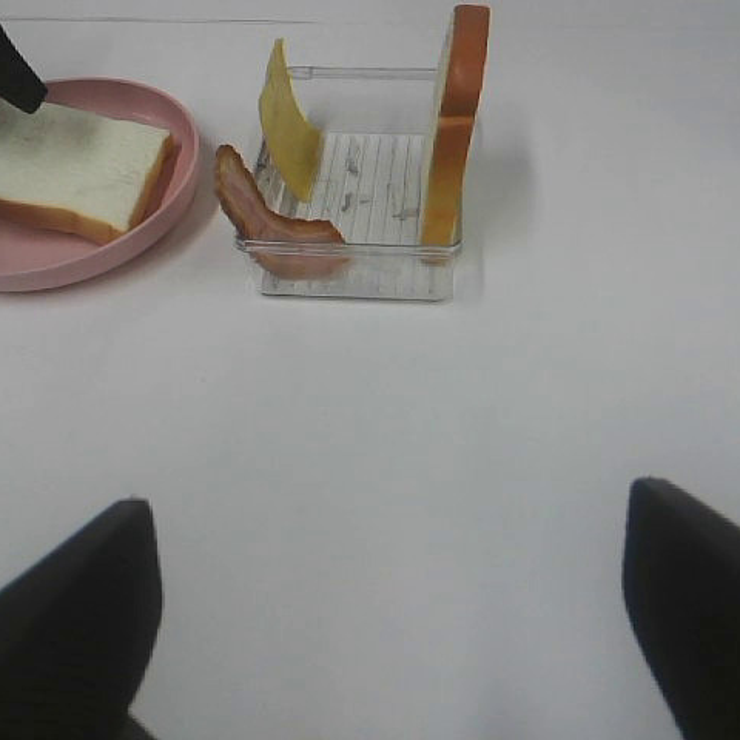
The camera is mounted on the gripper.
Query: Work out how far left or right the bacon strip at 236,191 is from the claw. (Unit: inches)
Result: Something like 2.9 in to the left.
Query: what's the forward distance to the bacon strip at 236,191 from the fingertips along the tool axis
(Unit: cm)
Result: 34.1 cm more.
